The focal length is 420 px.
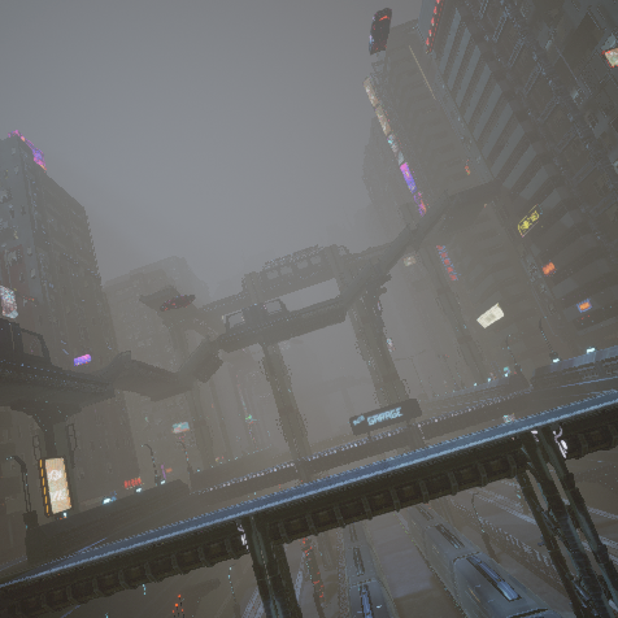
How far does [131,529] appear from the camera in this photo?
3091cm

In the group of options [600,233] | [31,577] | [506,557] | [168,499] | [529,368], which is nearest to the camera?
[31,577]

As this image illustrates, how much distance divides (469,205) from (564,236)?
15202 millimetres

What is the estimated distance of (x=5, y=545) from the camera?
101 feet

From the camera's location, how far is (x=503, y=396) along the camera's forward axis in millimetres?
50898

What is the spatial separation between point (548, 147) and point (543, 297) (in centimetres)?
2024

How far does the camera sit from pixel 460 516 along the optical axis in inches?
1948

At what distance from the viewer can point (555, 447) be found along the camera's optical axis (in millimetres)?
19432

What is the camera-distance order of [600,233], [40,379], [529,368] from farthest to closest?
[529,368], [600,233], [40,379]

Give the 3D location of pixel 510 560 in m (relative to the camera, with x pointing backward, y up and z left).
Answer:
(-35.33, -21.15, -16.74)

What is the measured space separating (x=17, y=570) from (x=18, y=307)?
33570mm

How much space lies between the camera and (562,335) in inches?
2266

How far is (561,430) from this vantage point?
19060mm

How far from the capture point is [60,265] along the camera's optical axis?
54038mm

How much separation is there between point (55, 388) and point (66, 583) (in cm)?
1492

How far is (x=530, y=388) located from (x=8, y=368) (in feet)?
168

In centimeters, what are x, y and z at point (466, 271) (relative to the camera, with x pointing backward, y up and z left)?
(-8346, 679, -2984)

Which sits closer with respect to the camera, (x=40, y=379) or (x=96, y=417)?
(x=40, y=379)

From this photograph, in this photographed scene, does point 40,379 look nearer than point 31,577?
No

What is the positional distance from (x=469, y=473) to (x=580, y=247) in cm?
3860

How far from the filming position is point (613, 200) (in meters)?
43.2

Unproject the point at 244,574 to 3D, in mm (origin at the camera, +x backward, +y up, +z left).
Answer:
(-52131, -34955, 8550)

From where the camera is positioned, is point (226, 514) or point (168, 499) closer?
point (226, 514)
